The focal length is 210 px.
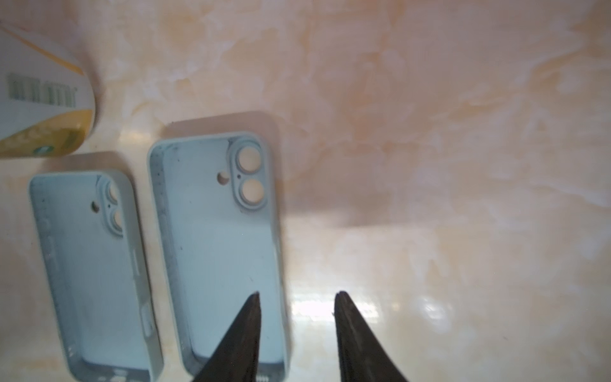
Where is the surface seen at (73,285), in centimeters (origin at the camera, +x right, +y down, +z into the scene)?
(-15.9, 6.9, 15.3)

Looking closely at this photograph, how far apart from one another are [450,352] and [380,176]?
0.106m

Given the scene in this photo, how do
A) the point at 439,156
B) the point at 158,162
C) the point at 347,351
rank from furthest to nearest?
the point at 158,162 → the point at 439,156 → the point at 347,351

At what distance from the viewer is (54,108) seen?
110mm

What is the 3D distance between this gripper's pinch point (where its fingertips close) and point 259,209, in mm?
52

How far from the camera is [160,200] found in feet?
0.435

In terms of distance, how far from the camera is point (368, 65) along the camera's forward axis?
108mm

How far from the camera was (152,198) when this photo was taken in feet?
0.426

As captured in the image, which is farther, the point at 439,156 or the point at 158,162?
the point at 158,162

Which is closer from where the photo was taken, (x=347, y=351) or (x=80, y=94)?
(x=347, y=351)

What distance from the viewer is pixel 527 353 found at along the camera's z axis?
0.118 metres

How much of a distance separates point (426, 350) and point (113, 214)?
20.9 centimetres

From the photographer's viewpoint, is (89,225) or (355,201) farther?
(89,225)

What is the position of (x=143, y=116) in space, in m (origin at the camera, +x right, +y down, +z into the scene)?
(-0.092, -0.036, 0.129)

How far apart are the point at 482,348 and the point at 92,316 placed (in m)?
0.255

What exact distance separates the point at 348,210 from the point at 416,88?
0.068m

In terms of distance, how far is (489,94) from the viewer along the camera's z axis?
10.3cm

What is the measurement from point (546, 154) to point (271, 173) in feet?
0.449

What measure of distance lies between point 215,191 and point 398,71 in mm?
117

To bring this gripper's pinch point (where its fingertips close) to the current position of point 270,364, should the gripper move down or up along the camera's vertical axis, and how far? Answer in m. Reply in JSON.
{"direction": "down", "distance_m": 0.062}

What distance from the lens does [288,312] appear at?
0.134m

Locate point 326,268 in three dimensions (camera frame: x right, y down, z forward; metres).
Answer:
(0.018, 0.048, 0.127)

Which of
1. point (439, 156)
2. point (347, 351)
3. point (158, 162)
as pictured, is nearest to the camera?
point (347, 351)

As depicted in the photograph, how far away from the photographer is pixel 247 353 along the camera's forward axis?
0.070 metres

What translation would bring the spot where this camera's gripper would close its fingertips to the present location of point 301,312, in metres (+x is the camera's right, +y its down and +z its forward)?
(0.004, 0.026, 0.039)

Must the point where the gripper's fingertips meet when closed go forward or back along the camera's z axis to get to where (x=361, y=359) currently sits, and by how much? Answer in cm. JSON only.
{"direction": "back", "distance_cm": 3.5}

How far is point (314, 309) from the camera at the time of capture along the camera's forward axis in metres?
0.132
